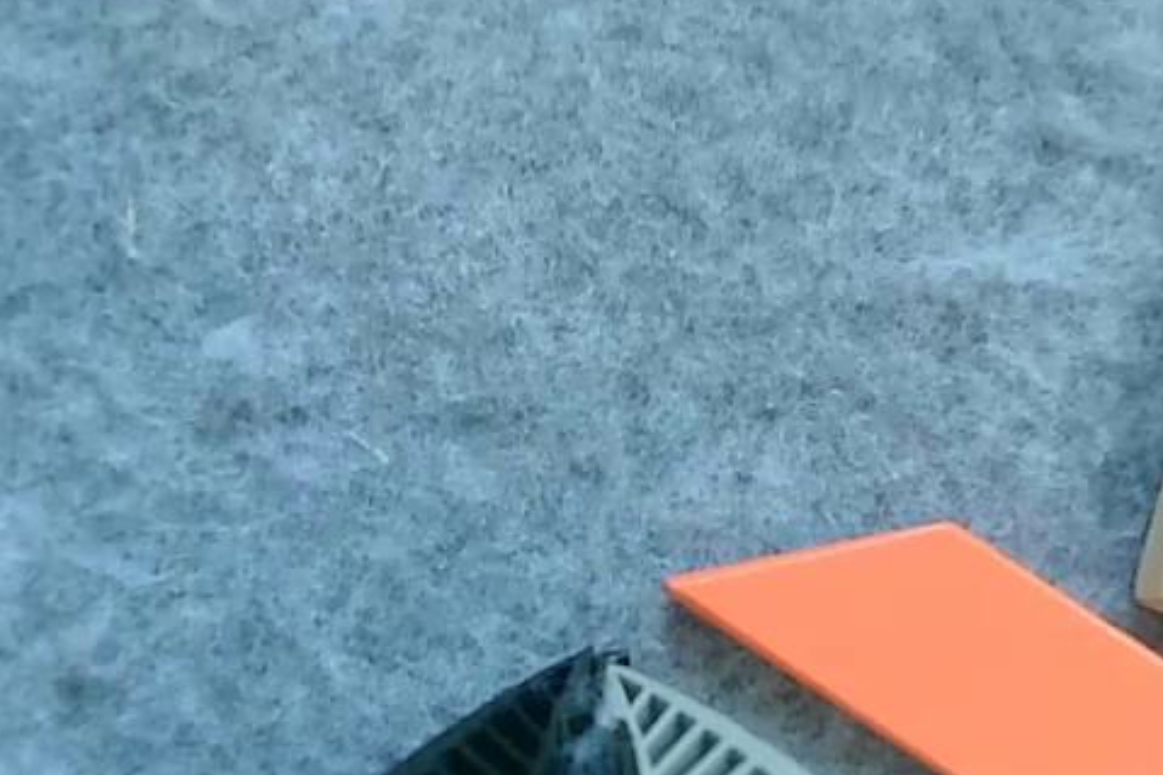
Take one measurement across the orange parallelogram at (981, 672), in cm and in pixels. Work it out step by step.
Actual span ≈ 2.4 cm
Opposite edges: (925, 760), (1041, 581)
Span in pixels = √((1041 − 925)² + (760 − 581)²) = 213 px
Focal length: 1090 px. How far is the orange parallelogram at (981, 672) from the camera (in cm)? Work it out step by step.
Depth = focal length × actual span / span in pixels = 1090 × 2.4 / 213 = 12.3 cm
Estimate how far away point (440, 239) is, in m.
0.14
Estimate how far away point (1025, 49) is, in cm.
13.9
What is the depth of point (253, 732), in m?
0.13
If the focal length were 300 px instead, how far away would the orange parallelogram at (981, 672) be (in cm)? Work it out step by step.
Depth = focal length × actual span / span in pixels = 300 × 2.4 / 213 = 3.4 cm
